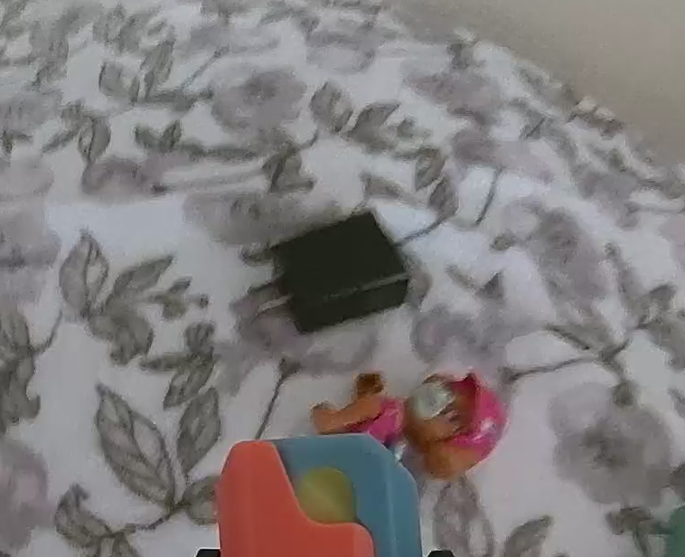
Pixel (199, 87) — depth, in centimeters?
35.1
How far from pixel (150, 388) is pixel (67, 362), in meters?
0.043
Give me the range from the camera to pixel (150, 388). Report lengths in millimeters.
227
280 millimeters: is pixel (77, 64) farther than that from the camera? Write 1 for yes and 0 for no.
1
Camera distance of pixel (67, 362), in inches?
9.0
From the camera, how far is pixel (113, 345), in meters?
0.236
